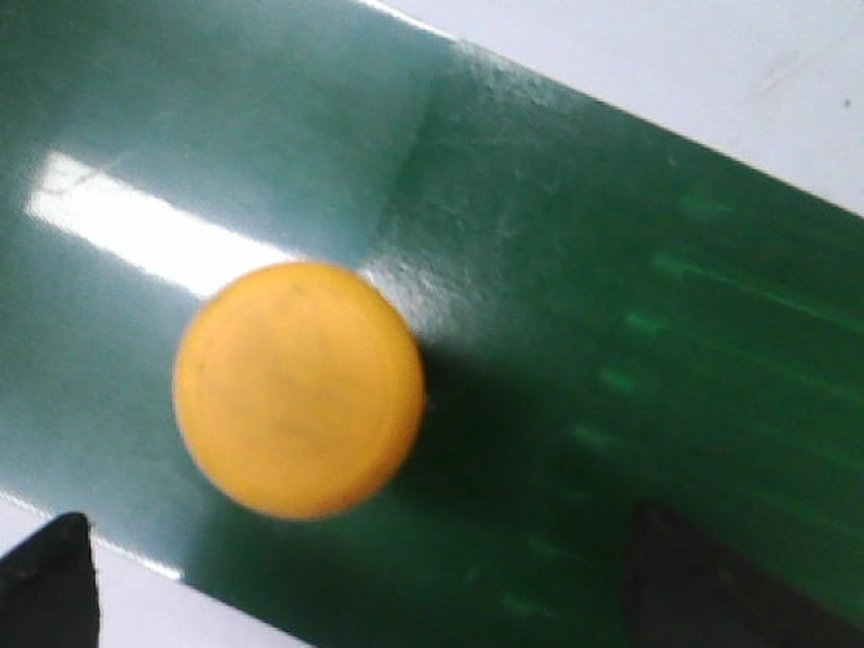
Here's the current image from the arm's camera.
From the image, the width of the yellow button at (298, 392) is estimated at 3.9 cm.
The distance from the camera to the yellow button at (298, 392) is 11.9 cm.
